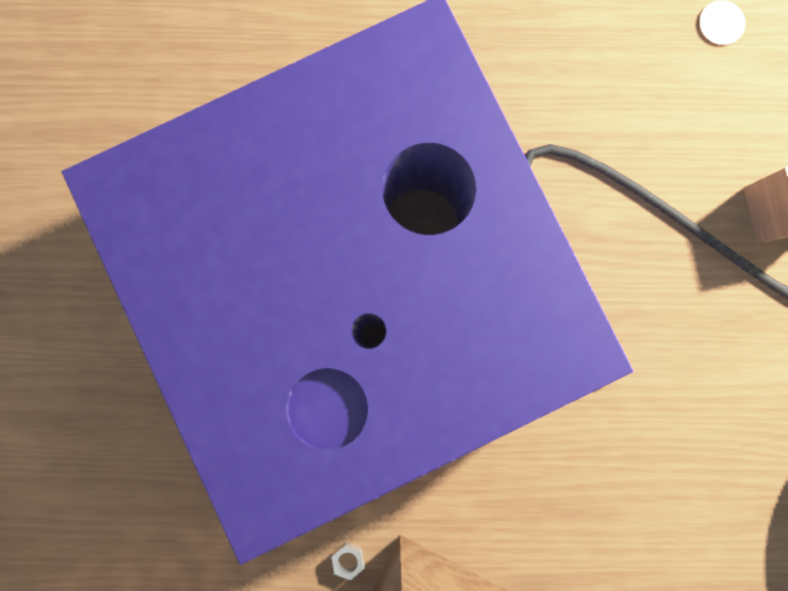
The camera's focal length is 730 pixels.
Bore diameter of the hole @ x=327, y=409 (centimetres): 2.8
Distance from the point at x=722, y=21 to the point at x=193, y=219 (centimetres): 25.9
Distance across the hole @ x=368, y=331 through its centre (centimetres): 1.3
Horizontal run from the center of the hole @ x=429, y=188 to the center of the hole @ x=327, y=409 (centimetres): 8.6
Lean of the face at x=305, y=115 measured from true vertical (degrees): 90
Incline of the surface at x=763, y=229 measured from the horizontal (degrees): 90
